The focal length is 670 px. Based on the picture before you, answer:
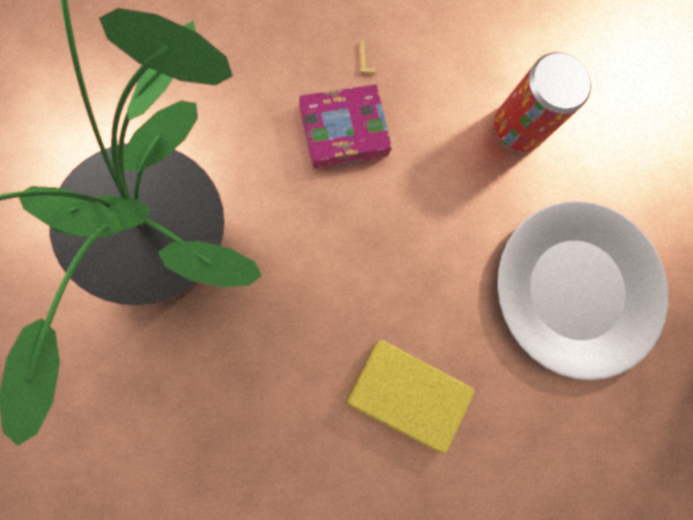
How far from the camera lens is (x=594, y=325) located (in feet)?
2.41

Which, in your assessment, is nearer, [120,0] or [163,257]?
[163,257]

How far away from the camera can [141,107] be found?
1.336 ft

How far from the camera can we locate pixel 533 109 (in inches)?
26.34

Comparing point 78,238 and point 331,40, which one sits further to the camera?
point 331,40

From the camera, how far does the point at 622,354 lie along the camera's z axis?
72.0cm

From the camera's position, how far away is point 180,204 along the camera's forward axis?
0.59m

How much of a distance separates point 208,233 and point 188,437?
0.22 meters

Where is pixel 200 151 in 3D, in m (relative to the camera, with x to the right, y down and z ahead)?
(-0.157, -0.117, 0.730)

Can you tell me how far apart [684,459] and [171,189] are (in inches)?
24.06

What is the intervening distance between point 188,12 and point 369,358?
433mm

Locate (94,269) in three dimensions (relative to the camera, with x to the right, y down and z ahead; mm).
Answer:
(-209, 8, 569)

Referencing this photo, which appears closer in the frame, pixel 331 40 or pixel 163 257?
pixel 163 257

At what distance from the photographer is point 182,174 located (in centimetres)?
59.1

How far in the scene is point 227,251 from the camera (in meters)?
0.48

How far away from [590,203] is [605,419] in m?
0.24

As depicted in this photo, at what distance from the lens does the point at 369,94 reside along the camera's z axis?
28.80 inches
